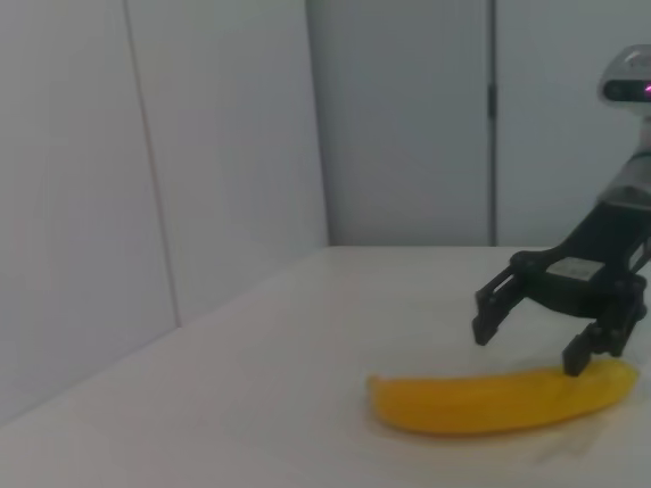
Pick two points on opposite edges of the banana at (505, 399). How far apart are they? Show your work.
Real size ≈ 17.7 cm
Endpoints: (372, 410), (631, 390)
Size in the image = sqrt((631 - 372)^2 + (410 - 390)^2) = 260 px
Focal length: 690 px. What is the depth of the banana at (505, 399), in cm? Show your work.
Depth = focal length * real size / size in the image = 690 * 17.7 / 260 = 47.0 cm
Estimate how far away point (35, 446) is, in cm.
52.2
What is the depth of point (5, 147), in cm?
55.7
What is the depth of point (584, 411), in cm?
46.8
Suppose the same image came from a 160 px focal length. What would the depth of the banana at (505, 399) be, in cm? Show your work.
Depth = focal length * real size / size in the image = 160 * 17.7 / 260 = 10.9 cm
